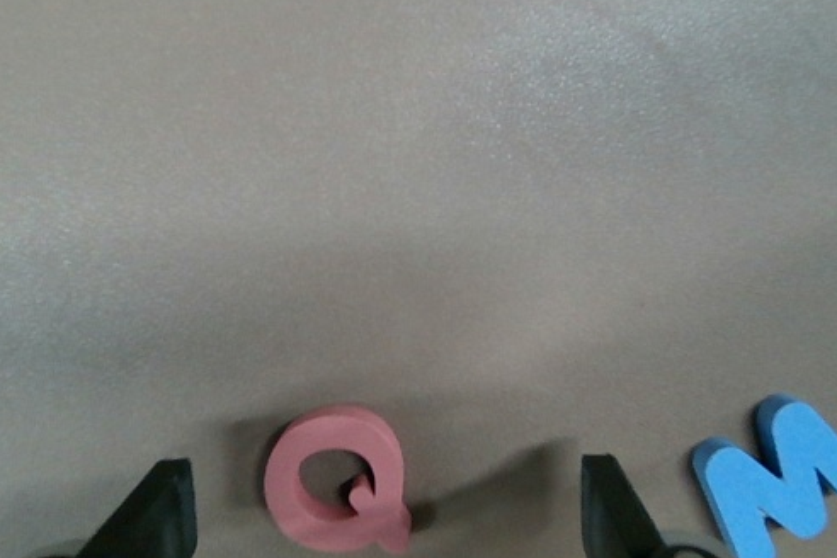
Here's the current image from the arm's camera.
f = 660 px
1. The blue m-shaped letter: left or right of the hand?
right
